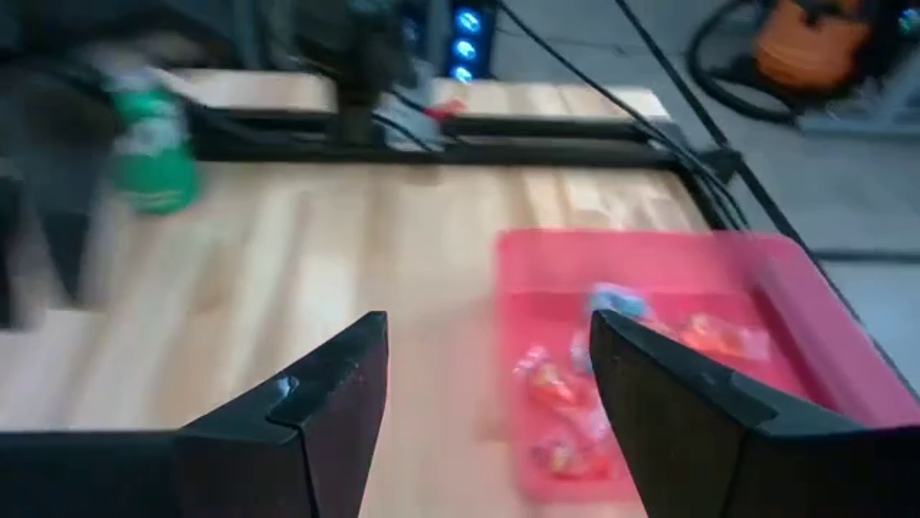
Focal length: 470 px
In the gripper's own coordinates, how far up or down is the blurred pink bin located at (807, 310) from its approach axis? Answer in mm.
113 millimetres down
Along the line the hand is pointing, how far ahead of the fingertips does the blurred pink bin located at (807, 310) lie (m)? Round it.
~0.23 metres
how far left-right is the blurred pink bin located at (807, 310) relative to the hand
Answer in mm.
266 millimetres to the right
